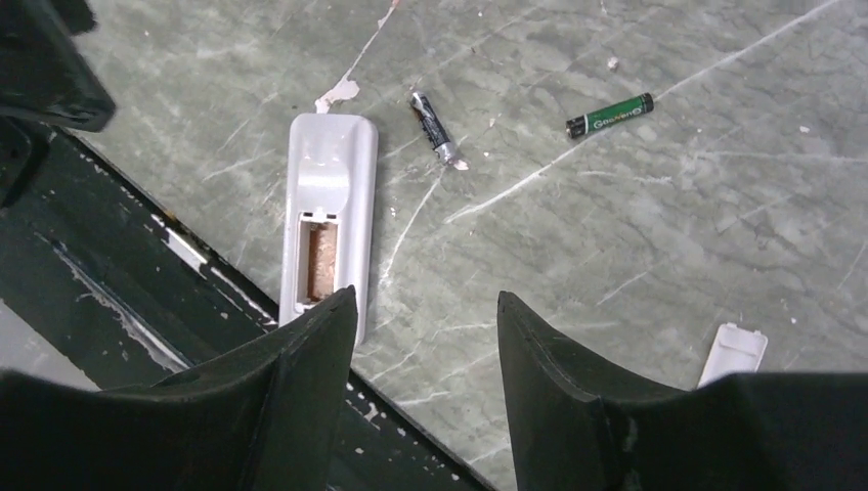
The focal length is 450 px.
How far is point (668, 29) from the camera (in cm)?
22.5
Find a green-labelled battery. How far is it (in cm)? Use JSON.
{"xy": [610, 116], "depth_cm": 22.4}
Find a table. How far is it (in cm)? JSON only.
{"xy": [614, 256], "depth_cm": 23.7}
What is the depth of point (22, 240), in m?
0.293
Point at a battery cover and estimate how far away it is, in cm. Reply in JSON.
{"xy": [733, 353], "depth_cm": 22.8}
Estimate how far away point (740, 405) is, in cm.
3.2
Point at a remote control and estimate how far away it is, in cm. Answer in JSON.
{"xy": [328, 220], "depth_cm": 24.0}
